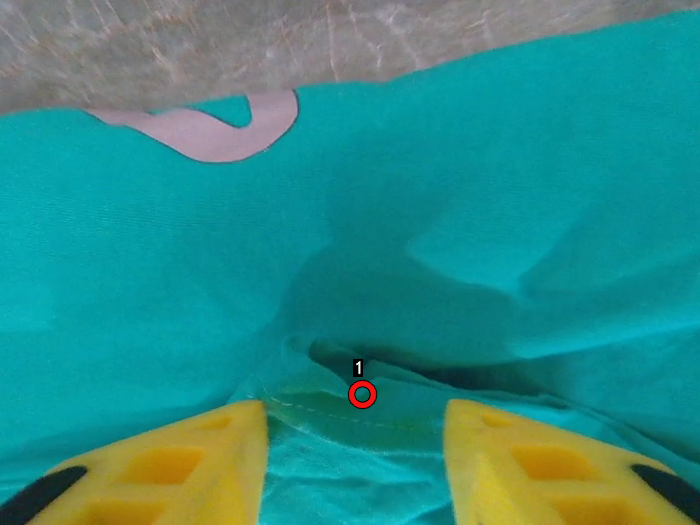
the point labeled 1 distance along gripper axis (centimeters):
1.1
